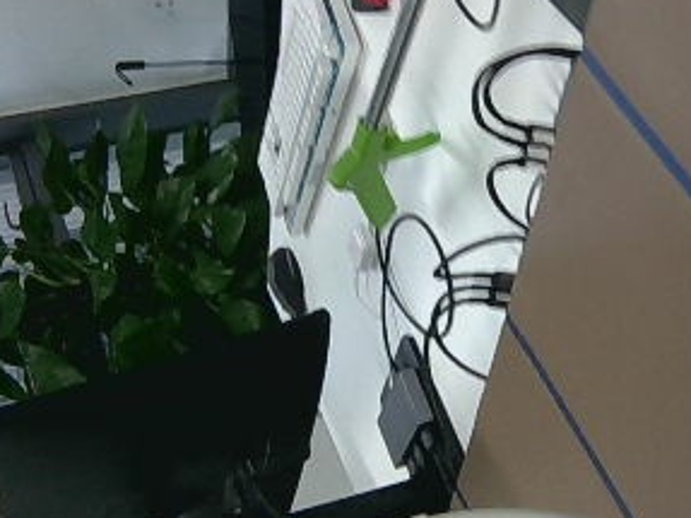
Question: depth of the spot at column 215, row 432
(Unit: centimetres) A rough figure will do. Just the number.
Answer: 107

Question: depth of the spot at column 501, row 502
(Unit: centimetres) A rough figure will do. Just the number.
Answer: 91

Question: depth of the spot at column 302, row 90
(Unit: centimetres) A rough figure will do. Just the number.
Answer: 129

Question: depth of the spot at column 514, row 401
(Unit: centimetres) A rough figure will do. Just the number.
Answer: 84

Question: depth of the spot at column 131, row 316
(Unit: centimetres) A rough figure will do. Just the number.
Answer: 281

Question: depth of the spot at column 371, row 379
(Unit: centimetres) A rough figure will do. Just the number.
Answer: 135

